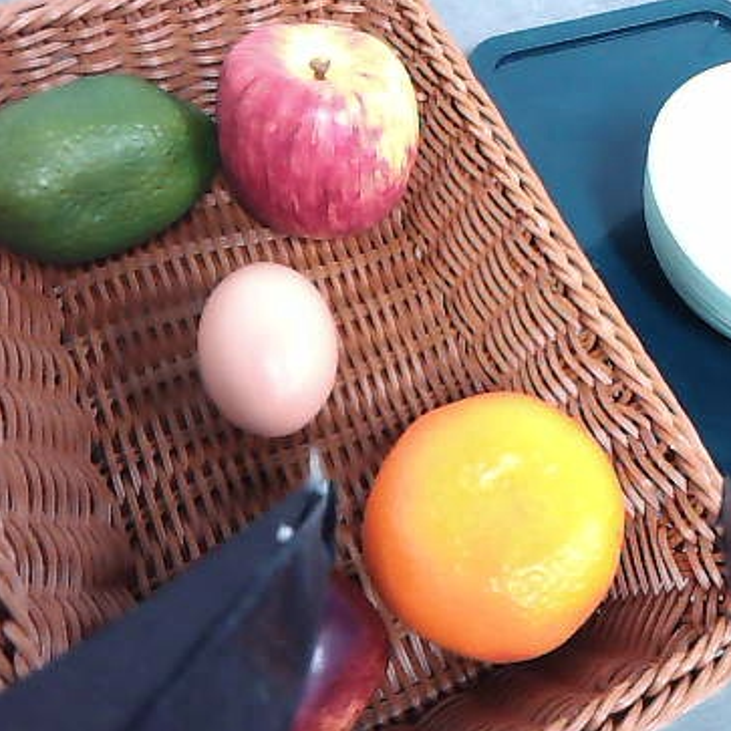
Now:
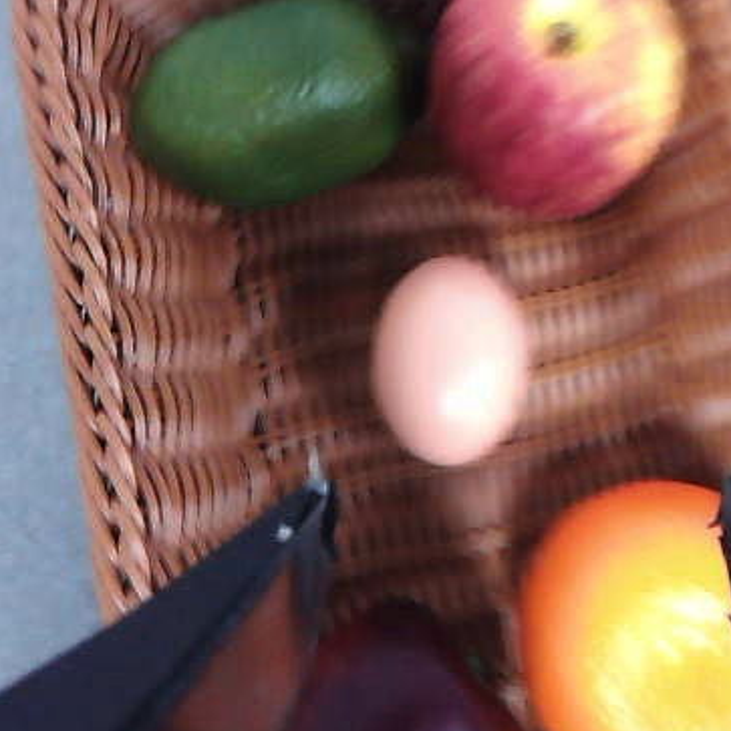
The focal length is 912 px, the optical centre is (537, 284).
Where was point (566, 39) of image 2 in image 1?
[324, 66]
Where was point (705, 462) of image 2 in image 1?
hidden
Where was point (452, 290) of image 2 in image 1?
[264, 286]
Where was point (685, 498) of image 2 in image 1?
[492, 401]
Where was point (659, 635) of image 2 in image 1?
[484, 491]
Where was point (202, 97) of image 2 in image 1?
[18, 149]
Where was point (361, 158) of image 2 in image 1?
[167, 199]
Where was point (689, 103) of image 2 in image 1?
[438, 128]
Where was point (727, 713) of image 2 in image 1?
[556, 541]
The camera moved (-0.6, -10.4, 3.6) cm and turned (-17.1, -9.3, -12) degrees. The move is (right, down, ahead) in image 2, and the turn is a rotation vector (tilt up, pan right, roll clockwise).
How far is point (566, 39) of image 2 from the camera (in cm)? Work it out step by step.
In image 1: (324, 66)
Lens distortion: small
Corrected for the turn = (324, 66) rotated by (17.1, 9.3, 12) degrees = (544, -274)
Parallax in y = -274 - 39 = -313 px
Pixels from centre = -274 - 284 = -558 px
Depth = (focal length * move down - pixels from centre * move ahead) / parallax = (912 * (-10.4) - (-558) * 3.6) / (-313) = (-9484.8 - (-2008.8)) / (-313) = -7476 / (-313) = 23.9 cm
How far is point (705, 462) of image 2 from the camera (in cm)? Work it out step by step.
In image 1: hidden, so can't triangulate
Depth by eye ≈ 28.6 cm
